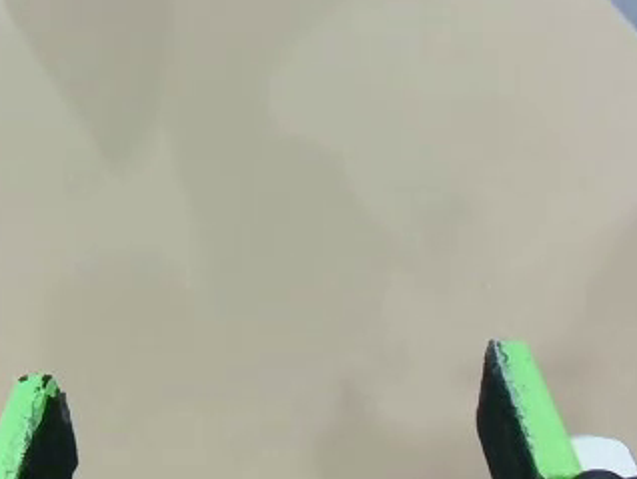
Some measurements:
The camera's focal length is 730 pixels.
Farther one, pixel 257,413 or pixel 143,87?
pixel 143,87

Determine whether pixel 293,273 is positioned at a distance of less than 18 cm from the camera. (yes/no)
no

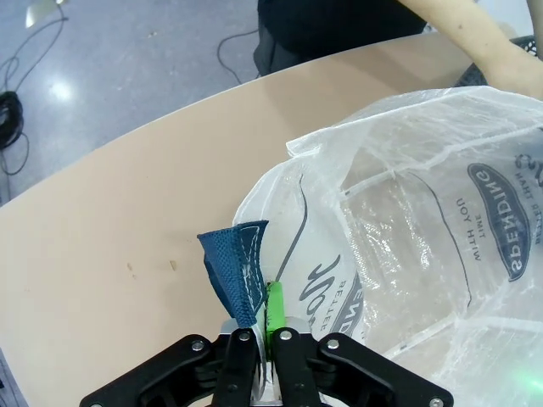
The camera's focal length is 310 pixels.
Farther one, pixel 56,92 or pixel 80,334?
pixel 56,92

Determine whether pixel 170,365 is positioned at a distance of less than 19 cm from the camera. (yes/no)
yes

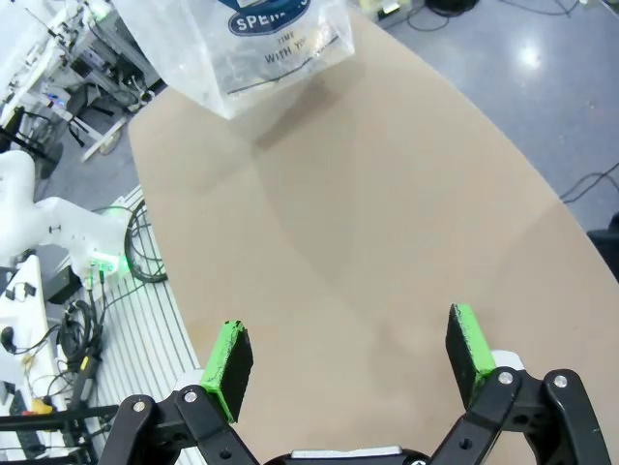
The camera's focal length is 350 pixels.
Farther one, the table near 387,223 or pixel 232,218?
pixel 232,218

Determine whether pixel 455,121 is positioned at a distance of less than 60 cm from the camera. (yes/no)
yes

